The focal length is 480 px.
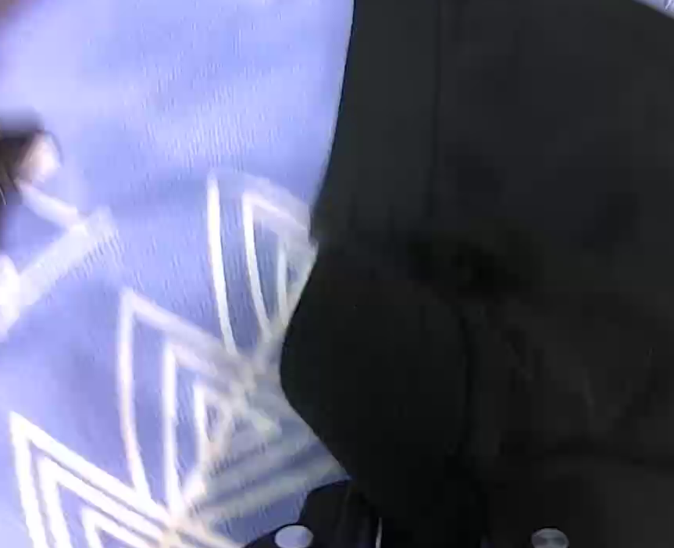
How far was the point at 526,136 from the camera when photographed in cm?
16.1

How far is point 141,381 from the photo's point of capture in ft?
0.437

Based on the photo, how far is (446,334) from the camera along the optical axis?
128 mm

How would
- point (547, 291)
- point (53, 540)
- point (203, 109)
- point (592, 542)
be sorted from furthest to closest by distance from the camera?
point (203, 109)
point (547, 291)
point (53, 540)
point (592, 542)

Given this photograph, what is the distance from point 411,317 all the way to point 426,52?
0.112 metres

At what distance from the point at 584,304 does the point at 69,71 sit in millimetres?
232

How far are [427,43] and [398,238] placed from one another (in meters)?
0.091

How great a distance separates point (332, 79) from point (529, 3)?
0.332 ft

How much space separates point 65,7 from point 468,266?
234 mm

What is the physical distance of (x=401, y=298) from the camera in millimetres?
131

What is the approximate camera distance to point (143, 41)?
0.618 ft

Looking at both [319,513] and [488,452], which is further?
[488,452]

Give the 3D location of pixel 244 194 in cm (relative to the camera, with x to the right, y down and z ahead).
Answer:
(-3.2, -2.8, 16.2)

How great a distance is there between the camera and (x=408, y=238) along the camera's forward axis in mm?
145

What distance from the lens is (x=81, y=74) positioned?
0.181 m

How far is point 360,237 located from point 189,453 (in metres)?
0.081

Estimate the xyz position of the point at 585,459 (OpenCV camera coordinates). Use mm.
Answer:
(73, 54, 121)

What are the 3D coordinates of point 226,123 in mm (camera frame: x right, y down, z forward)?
(-43, -57, 174)

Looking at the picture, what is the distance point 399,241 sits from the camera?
144mm

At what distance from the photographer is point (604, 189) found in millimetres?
154

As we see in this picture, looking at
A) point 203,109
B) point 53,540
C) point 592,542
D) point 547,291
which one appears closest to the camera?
point 592,542

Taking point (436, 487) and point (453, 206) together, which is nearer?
point (436, 487)
